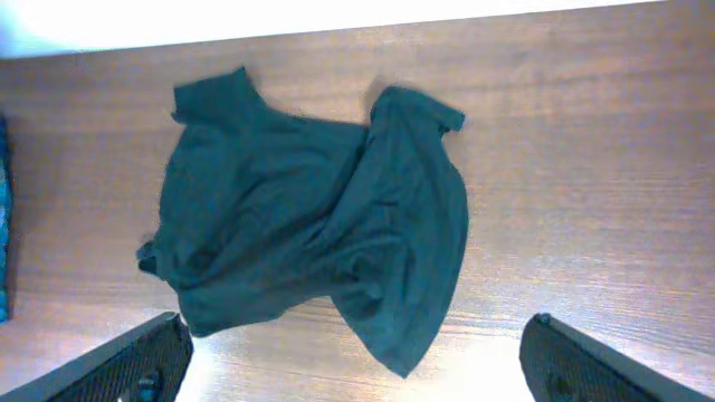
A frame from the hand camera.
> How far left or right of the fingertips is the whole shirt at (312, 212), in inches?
left by 2.3 inches
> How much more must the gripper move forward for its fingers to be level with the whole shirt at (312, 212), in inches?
14.5 inches
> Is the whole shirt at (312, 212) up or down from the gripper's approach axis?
down
